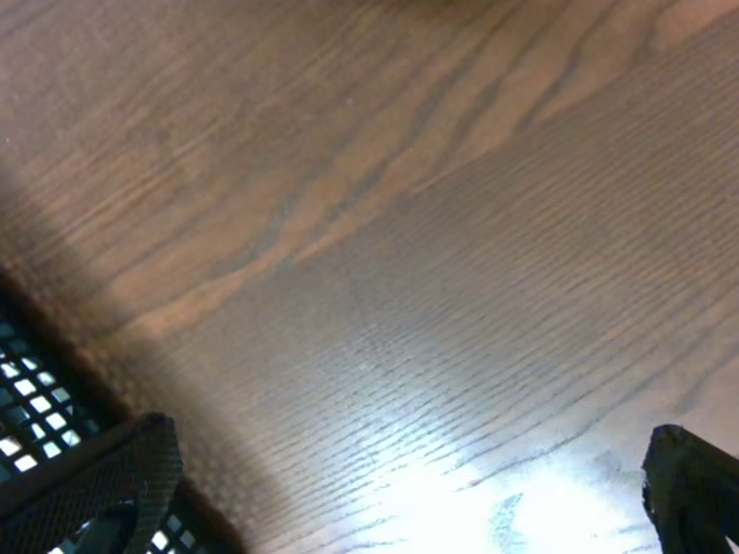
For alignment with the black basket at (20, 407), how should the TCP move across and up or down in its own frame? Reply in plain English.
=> Move the gripper 20.2cm to the left and 9.8cm down.
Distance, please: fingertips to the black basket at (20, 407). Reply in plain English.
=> Looks like 26.1cm.
